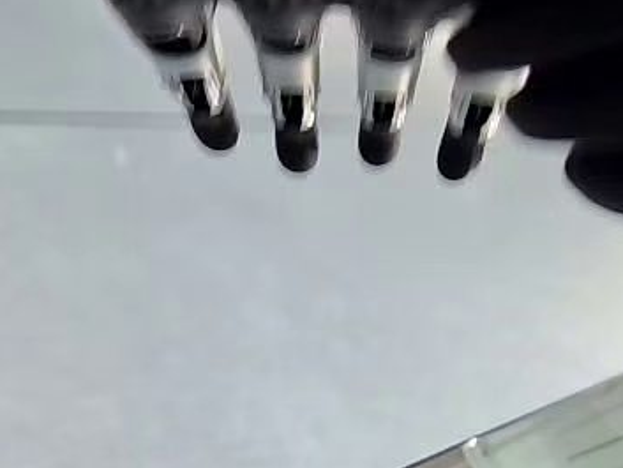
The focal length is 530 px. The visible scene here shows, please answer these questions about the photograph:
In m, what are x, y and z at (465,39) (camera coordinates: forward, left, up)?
(0.075, -0.022, 0.027)

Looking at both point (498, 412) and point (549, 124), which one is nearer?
point (549, 124)

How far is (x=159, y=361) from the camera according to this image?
0.565 meters

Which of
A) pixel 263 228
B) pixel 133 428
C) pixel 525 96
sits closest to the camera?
pixel 525 96

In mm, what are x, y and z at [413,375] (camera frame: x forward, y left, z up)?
(658, -131, -181)

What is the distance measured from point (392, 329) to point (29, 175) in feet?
1.487

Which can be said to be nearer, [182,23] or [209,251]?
[182,23]

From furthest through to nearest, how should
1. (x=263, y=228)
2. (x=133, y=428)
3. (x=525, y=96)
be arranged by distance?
(x=263, y=228)
(x=133, y=428)
(x=525, y=96)

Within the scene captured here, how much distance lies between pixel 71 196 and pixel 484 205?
2.111 feet

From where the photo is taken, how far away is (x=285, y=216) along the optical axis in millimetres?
744

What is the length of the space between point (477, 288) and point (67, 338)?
549 mm

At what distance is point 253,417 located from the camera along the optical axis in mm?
559

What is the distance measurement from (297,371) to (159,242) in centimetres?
21.8

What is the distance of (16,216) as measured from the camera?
61.3 cm

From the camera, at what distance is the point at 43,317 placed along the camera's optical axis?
55.3 centimetres

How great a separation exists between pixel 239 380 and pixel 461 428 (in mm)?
283

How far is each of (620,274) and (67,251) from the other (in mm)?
932

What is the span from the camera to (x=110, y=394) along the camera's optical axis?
526 millimetres

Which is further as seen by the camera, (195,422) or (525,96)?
(195,422)

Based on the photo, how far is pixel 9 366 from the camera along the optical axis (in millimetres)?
512

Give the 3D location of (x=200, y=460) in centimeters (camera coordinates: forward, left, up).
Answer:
(51.6, 10.6, -21.8)

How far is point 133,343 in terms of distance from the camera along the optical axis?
0.567m

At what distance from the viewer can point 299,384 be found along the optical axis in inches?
23.64
